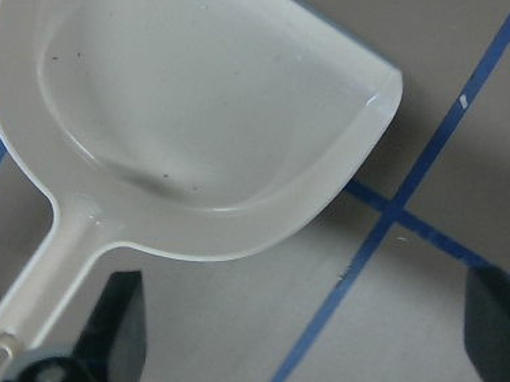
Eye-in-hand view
Query: Figure out the distance from the fingertips to the dustpan handle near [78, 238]. Report lengths in inches. No need to be exact.
Result: 9 inches.
